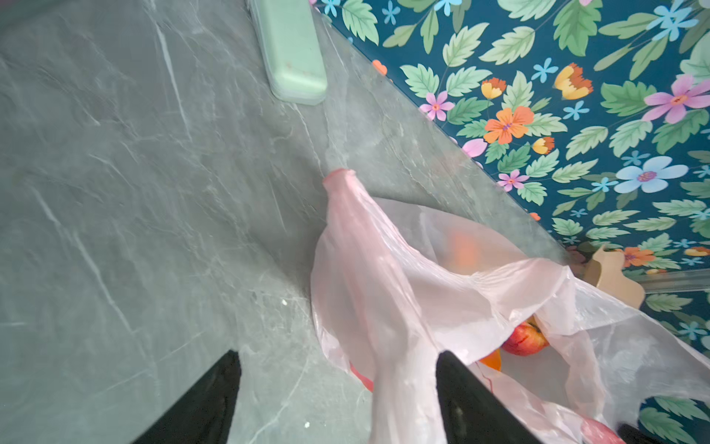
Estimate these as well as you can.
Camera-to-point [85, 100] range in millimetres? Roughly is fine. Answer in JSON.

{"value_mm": 215}

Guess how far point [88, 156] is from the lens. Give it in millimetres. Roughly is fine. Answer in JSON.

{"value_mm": 205}

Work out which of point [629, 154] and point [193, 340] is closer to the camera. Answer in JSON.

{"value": "point [193, 340]"}

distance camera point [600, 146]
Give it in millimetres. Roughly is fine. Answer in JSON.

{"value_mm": 452}

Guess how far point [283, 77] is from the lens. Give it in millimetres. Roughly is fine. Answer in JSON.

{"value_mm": 282}

